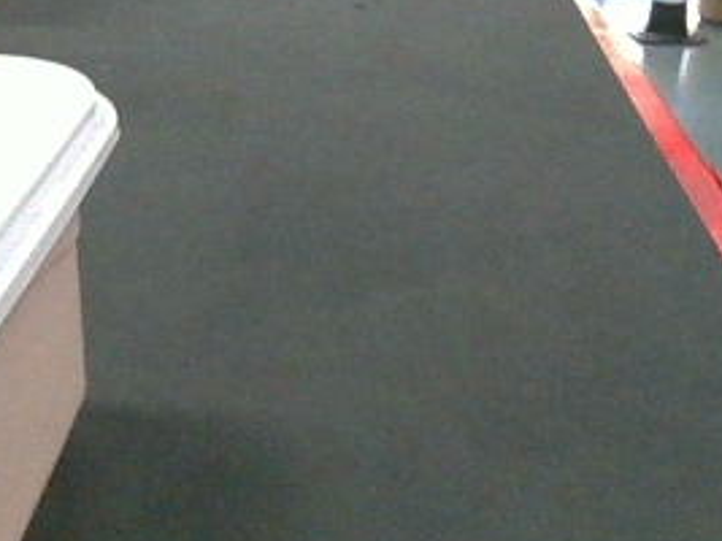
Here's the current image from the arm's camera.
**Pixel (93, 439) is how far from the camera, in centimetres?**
Estimated at 49.3 centimetres.

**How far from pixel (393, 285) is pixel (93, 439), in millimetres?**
About 226 millimetres, straight-line.

